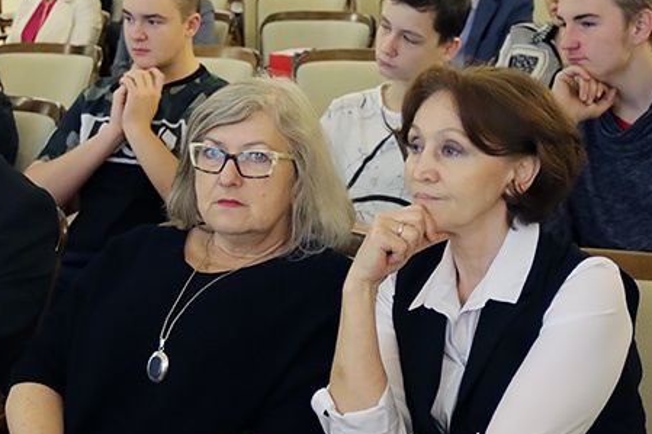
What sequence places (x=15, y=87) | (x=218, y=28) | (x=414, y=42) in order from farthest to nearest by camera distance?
(x=218, y=28)
(x=15, y=87)
(x=414, y=42)

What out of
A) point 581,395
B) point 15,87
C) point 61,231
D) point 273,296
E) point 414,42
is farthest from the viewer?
point 15,87

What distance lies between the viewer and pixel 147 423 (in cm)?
209

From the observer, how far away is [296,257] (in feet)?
7.16

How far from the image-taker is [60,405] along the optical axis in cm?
219

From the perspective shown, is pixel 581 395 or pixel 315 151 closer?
pixel 581 395

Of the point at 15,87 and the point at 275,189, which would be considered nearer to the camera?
the point at 275,189

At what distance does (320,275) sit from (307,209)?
4.9 inches

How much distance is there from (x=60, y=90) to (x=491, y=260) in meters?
2.82

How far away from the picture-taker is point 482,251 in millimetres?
1895

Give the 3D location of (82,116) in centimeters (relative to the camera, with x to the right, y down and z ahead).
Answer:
(-64, -26, 327)

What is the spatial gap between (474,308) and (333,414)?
264 mm

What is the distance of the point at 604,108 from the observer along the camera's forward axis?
2.61m

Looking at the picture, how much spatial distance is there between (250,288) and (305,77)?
6.63ft

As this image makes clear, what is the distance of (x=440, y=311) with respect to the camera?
1892 mm

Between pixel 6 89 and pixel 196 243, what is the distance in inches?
97.7

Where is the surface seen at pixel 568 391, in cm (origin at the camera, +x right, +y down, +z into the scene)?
(32, 23, 172)

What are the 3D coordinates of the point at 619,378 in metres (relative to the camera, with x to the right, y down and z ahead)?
(0.41, 0.22, 1.78)

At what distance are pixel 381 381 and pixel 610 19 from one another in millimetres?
1118

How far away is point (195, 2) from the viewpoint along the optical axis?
11.1ft

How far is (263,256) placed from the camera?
7.29ft

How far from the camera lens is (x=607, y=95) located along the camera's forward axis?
263 cm

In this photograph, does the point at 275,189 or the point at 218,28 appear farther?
the point at 218,28
